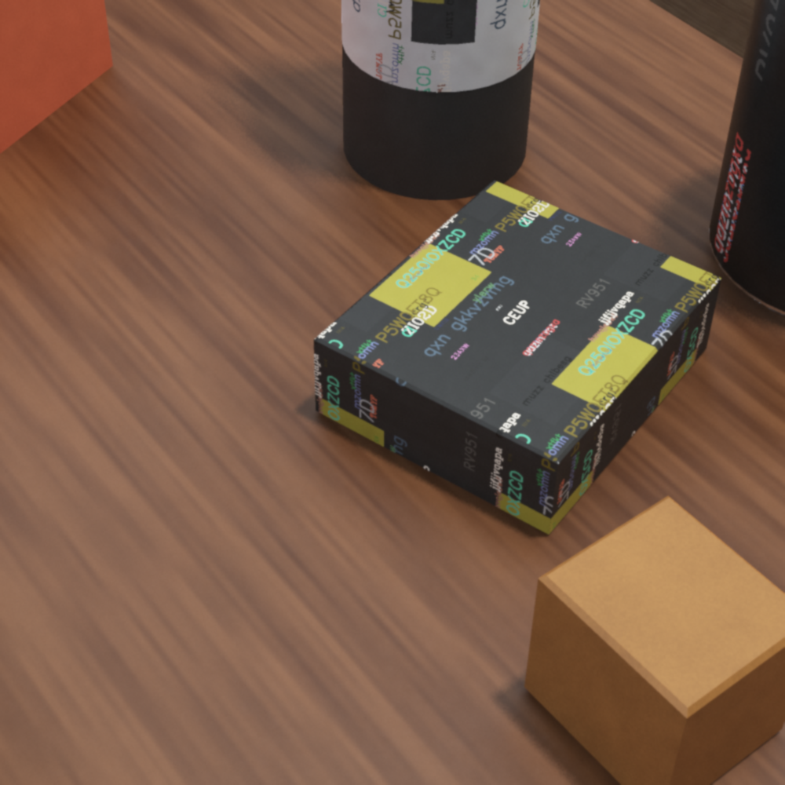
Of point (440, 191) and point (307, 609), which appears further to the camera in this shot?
point (440, 191)

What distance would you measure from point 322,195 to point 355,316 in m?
0.093

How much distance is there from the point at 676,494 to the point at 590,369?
40mm

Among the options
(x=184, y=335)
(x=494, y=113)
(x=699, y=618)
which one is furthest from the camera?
(x=494, y=113)

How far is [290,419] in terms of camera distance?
41.3 centimetres

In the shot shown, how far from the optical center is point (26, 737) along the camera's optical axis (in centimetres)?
34.1

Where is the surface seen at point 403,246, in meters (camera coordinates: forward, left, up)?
(0.466, -0.003, 0.044)

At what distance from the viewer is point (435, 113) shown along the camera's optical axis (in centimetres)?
45.9

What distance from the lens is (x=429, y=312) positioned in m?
0.403

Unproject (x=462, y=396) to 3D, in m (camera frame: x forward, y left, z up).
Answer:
(0.381, -0.017, -0.001)

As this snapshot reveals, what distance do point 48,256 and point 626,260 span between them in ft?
0.564

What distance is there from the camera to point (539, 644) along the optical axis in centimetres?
33.6

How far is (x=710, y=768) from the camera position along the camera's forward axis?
0.327 m

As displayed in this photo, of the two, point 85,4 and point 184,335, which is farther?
point 85,4

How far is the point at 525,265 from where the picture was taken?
41.7 cm

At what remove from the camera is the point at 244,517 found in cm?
38.8

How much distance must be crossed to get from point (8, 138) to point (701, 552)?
280mm

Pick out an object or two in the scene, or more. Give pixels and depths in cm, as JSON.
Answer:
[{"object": "block", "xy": [660, 651], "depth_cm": 30.9}]
